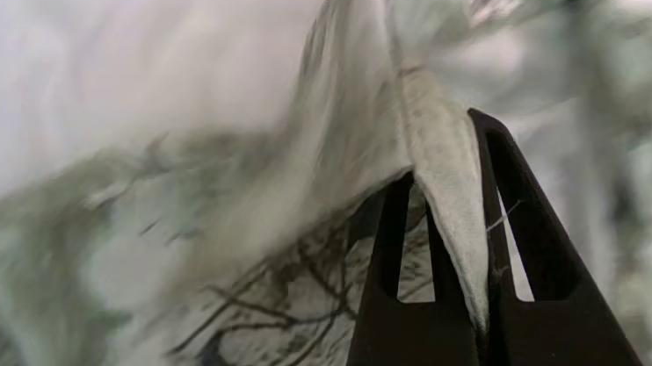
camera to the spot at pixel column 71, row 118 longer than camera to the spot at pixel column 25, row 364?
yes
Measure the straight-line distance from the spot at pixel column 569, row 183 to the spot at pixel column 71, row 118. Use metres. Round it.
0.22 m
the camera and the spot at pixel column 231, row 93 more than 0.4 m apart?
no
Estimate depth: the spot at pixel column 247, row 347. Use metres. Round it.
0.22 m
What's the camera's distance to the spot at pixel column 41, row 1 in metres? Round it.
0.25 m
